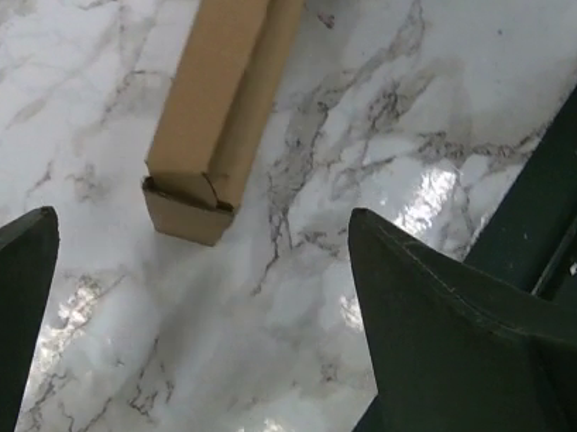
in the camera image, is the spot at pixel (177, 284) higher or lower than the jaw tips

lower

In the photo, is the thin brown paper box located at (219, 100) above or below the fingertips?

above

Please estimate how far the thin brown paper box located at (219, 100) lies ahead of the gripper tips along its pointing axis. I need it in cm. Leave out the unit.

2.1

